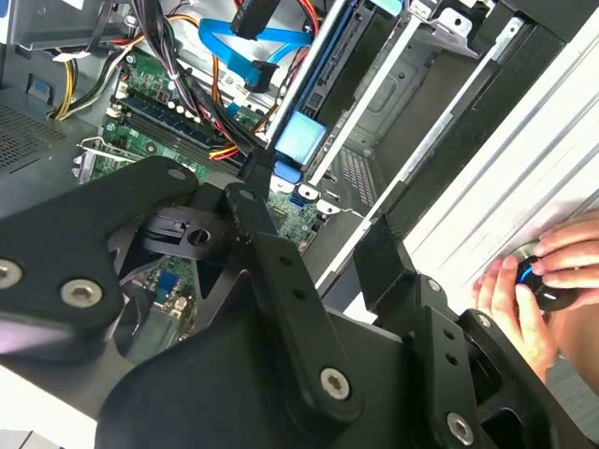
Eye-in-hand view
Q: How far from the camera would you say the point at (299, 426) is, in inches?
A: 2.3 in.
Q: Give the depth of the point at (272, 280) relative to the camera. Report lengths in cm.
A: 7.8 cm.
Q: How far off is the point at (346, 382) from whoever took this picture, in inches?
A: 2.5 in.
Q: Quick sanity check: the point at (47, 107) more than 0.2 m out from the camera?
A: Yes.
